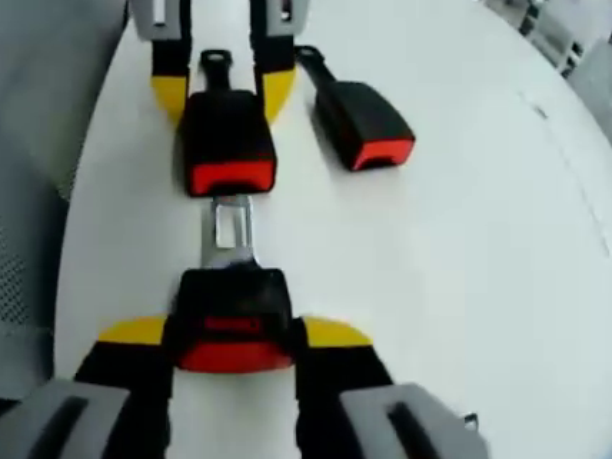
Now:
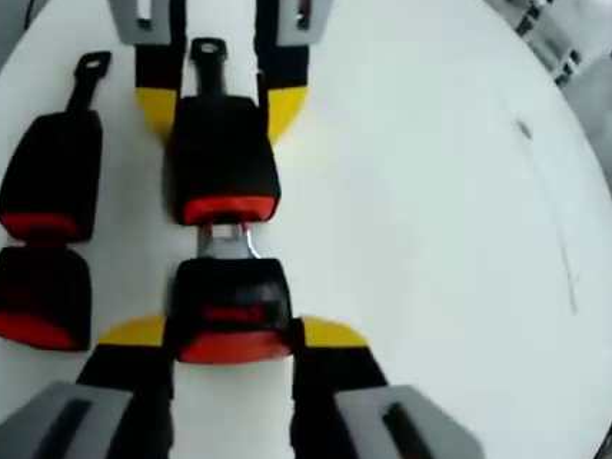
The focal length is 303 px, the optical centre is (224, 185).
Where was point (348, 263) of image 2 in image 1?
[453, 199]
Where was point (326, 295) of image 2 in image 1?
[447, 221]
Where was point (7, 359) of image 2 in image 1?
hidden
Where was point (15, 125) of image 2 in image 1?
[151, 105]
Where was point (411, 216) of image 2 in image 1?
[480, 170]
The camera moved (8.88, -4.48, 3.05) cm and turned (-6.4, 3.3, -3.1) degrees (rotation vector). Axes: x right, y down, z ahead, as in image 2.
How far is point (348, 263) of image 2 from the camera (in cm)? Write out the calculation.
Match in image 1: (453, 199)
Lens distortion: too large to triangulate
Depth ≈ 15.6 cm
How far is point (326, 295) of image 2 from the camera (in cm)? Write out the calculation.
Match in image 1: (447, 221)
Lens distortion: too large to triangulate
Depth ≈ 14.7 cm
